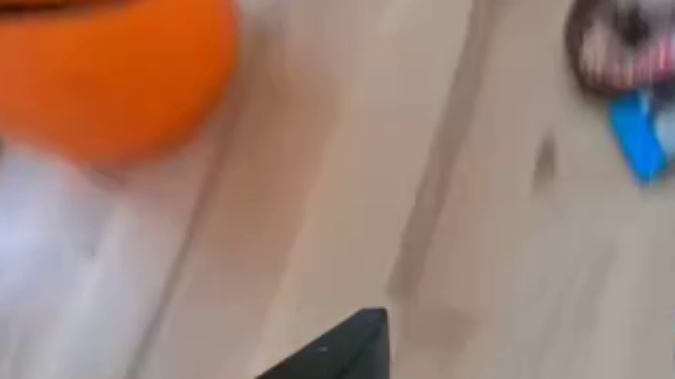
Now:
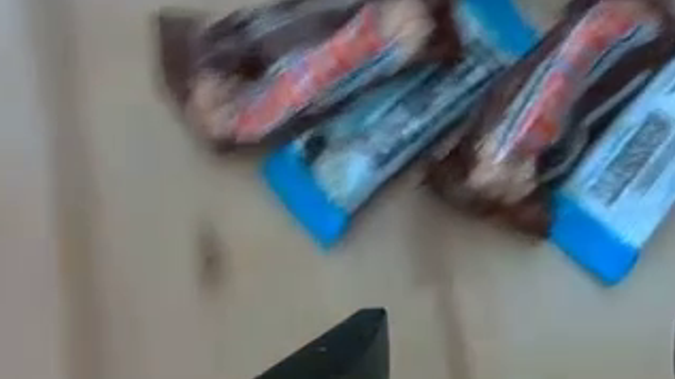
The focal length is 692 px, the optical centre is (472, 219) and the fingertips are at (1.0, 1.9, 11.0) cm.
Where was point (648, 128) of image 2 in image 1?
out of view
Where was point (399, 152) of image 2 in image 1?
out of view
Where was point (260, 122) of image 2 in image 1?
[629, 73]
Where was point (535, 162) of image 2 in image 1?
out of view
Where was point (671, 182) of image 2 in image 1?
out of view
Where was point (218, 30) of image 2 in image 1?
[621, 1]
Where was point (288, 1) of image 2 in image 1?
out of view
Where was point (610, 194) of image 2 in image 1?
out of view
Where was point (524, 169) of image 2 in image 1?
out of view
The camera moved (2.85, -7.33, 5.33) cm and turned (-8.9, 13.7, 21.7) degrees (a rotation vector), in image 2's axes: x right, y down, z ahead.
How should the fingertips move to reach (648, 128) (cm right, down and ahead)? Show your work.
Match in image 1: out of view, so can't triangulate
Depth by eye ~ 20.1 cm
Right of the camera = (x - centre x) * depth / focal length = (648 - 472) * 20.1 / 692 = 5.1 cm
Down from the camera = (y - centre y) * depth / focal length = (128 - 219) * 20.1 / 692 = -2.6 cm
From the fingertips = (right, down, depth) - fingertips = (5.1, -2.6, 20.1) - (1.0, 1.9, 11.0) = (4.1, -4.5, 9.1) cm
Would the fingertips close on that exact spot? no
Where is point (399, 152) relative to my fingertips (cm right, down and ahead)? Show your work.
Match in image 1: out of view, so can't triangulate
Depth by eye ~ 20.6 cm
Right of the camera = (x - centre x) * depth / focal length = (399 - 472) * 20.6 / 692 = -2.2 cm
Down from the camera = (y - centre y) * depth / focal length = (152 - 219) * 20.6 / 692 = -2.0 cm
From the fingertips = (right, down, depth) - fingertips = (-2.2, -2.0, 20.6) - (1.0, 1.9, 11.0) = (-3.2, -3.9, 9.6) cm
Would the fingertips close on that exact spot? no
